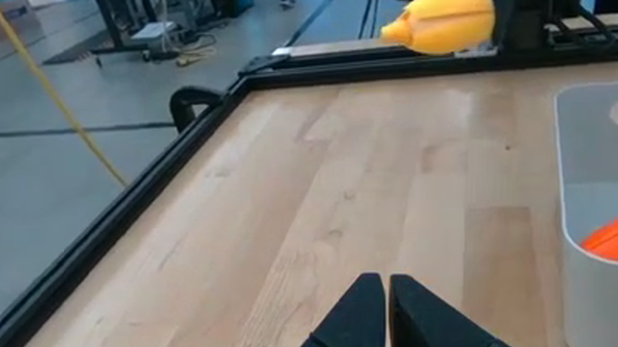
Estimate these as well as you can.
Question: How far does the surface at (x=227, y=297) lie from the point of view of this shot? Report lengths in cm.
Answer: The camera is 36.0 centimetres from the surface at (x=227, y=297).

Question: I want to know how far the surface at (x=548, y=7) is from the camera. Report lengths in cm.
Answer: Somewhere near 57.5 centimetres.

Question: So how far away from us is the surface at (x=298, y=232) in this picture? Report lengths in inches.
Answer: I'd say 16.1 inches.

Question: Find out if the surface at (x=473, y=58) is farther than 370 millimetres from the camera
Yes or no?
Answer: yes

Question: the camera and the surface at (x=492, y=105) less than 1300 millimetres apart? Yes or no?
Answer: yes

